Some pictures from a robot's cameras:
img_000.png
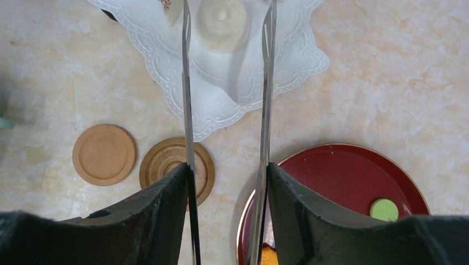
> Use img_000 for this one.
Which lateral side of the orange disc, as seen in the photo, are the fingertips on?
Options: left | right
right
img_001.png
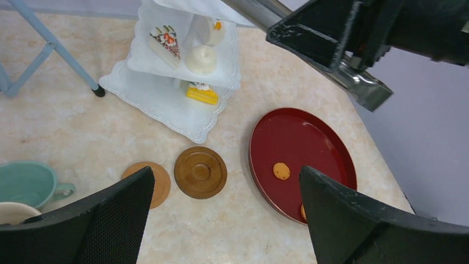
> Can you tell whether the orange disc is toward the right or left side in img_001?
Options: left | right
left
